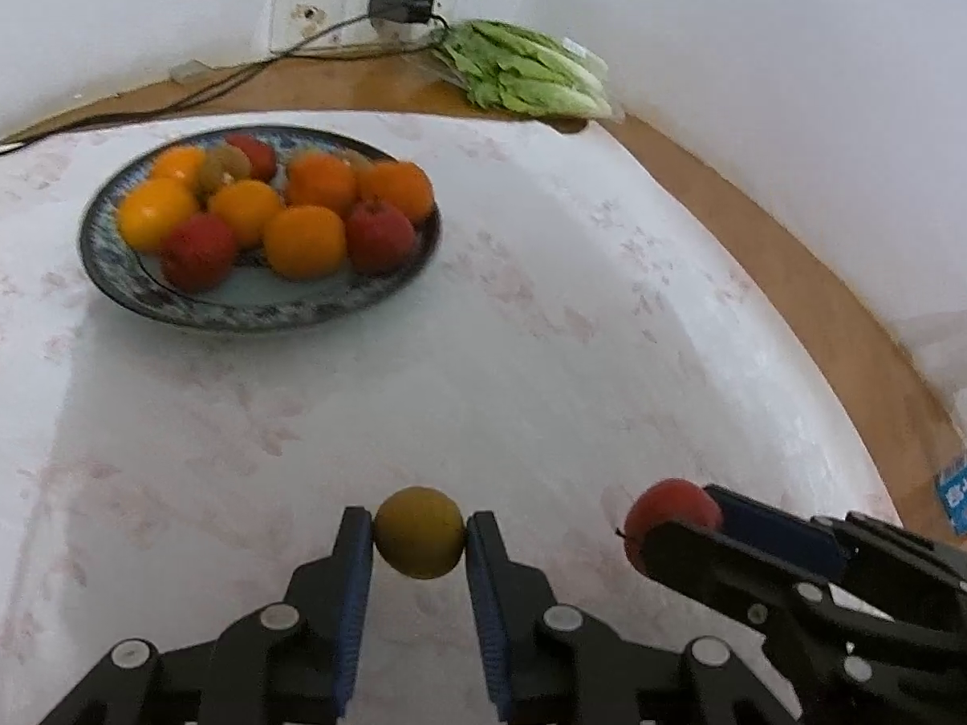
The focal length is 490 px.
If I'm looking through this camera, how far away is the apple at <378, 231>? In inches, please.
In camera coordinates, the apple at <378, 231> has a depth of 7.5 in.
Quick check: width of the apple at <378, 231>? In inches, please.
In reality, the apple at <378, 231> is 1.1 in wide.
Who is nearer to the camera, the small yellow-green fruit at <418, 528> or the blue-patterned plate?
Comparing the small yellow-green fruit at <418, 528> with the blue-patterned plate, the nearer to the camera is the small yellow-green fruit.
How much distance lies between the blue-patterned plate at <253, 303> and the small yellow-green fruit at <418, 528>, point to point? In inches, please.
The distance of the blue-patterned plate at <253, 303> from the small yellow-green fruit at <418, 528> is about 4.8 in.
